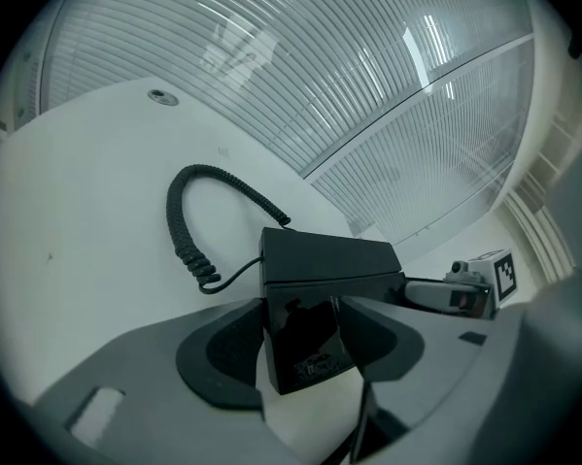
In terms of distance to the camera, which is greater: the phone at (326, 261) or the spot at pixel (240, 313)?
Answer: Seen from the camera, of the phone at (326, 261) and the spot at pixel (240, 313) the further one is the phone at (326, 261).
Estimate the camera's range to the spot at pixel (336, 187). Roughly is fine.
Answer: Measured from the camera, the spot at pixel (336, 187) is 57 centimeters away.
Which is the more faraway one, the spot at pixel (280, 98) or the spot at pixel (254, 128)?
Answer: Looking at the spot at pixel (280, 98) and the spot at pixel (254, 128), the one further back is the spot at pixel (254, 128).
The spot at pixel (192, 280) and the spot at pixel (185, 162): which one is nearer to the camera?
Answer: Of the spot at pixel (192, 280) and the spot at pixel (185, 162), the one in front from the camera's view is the spot at pixel (192, 280).
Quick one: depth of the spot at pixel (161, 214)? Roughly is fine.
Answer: From where the picture was taken, the spot at pixel (161, 214) is about 11 centimeters away.
